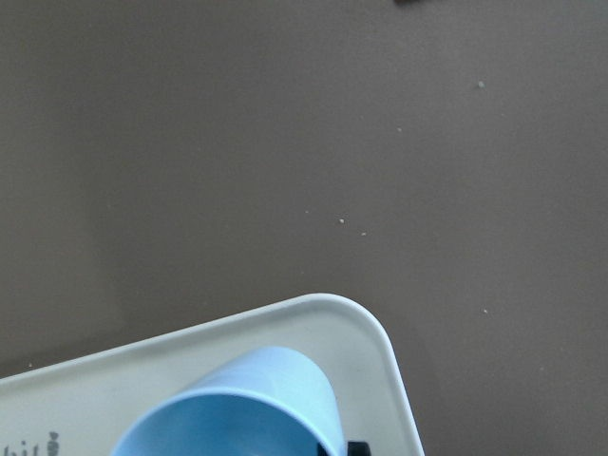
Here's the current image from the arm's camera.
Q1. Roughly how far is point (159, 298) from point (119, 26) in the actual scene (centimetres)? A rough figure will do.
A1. 15 cm

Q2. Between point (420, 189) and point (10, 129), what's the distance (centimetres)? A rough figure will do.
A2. 23 cm

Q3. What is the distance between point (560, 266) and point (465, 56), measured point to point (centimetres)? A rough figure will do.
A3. 11 cm

